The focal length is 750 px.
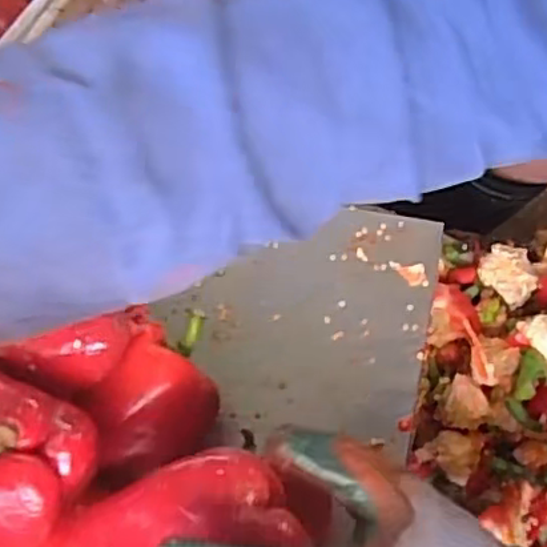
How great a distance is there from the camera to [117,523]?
1.257 feet

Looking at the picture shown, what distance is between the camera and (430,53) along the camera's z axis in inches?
9.43

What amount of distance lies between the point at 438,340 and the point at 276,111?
424 millimetres

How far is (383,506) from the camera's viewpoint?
39.0cm

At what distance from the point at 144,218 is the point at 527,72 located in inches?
5.22

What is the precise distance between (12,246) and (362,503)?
236 millimetres

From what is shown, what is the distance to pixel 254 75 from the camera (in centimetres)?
23.1

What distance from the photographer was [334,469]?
0.396 m

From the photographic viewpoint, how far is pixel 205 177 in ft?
0.784

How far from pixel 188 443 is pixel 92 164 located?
30.8cm

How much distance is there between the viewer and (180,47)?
0.225 meters

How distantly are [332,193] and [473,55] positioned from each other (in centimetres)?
6.9

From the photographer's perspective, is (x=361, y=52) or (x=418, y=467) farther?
(x=418, y=467)

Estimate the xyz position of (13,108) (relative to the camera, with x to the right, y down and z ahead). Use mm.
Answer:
(-70, -46, 213)

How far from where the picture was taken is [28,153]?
8.55 inches

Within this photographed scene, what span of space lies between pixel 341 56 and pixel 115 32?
7.0 centimetres

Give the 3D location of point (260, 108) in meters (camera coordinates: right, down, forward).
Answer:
(-0.004, -0.052, 0.235)

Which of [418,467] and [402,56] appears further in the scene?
[418,467]

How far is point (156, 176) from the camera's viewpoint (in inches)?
9.12

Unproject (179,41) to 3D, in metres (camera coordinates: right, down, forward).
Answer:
(-0.029, -0.070, 0.225)
